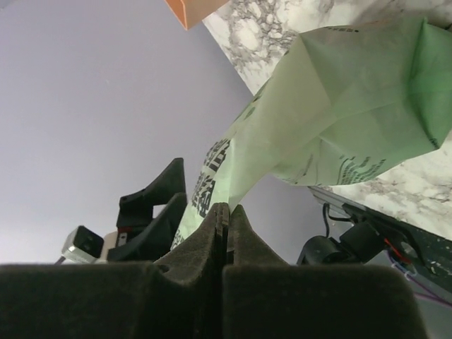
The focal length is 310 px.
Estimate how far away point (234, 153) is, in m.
0.16
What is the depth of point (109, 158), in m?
0.74
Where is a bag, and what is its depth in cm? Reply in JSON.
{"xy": [370, 88], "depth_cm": 18.3}
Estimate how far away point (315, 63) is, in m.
0.18
